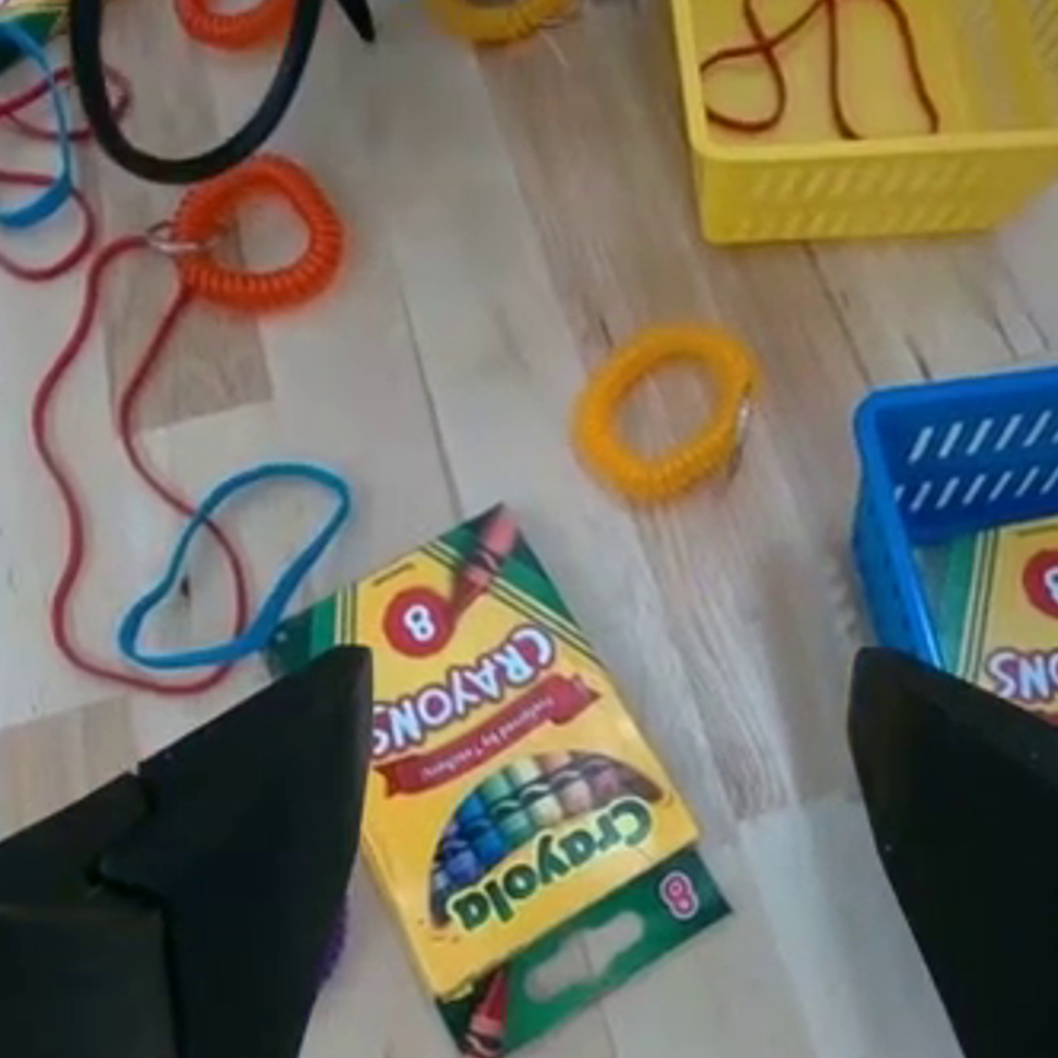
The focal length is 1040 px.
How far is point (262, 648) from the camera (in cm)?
26.9
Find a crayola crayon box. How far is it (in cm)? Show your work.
Location: (530, 830)
Opposite edges: (381, 571), (606, 989)
Apparent size = √((606 − 381)² + (989 − 571)²) = 475 px
Real size ≈ 11.4 cm
Depth = focal length × real size / apparent size = 1040 × 11.4 / 475 = 25.0 cm
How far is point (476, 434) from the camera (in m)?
0.293
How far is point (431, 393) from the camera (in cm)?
29.8
